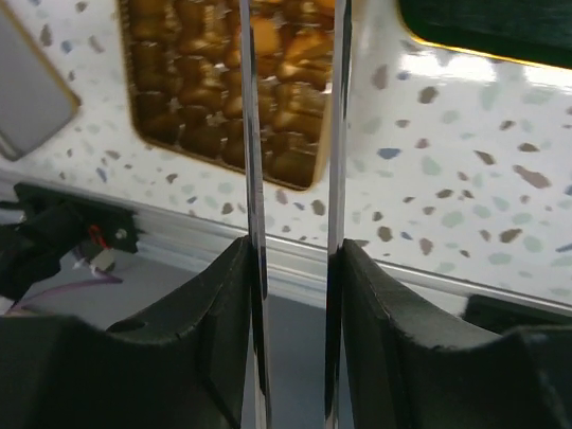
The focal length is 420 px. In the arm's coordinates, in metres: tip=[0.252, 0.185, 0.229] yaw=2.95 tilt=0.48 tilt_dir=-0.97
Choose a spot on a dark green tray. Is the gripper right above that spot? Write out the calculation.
Dark green tray: at (542, 0)
Where the gripper would land: (397, 82)
Gap right in the image: about 0.086 m
Gap up in the image: about 0.064 m
Image right, in the arm's axes = (cos(yaw), sin(yaw)) = (cos(2.95), sin(2.95)) = (-0.982, 0.190)
Image up, in the arm's axes = (-sin(yaw), cos(yaw)) = (-0.190, -0.982)
Move = gap right * image right + gap up * image up = 0.086 * (-0.982, 0.190) + 0.064 * (-0.190, -0.982) = (-0.097, -0.047) m
Goal = tip + move = (0.252, 0.185) + (-0.097, -0.047) = (0.155, 0.138) m
Length of the move = sqrt((-0.097)^2 + (-0.047)^2) = 0.108 m
Lined up (within 0.02 m)? 0.108 >= 0.02, so no
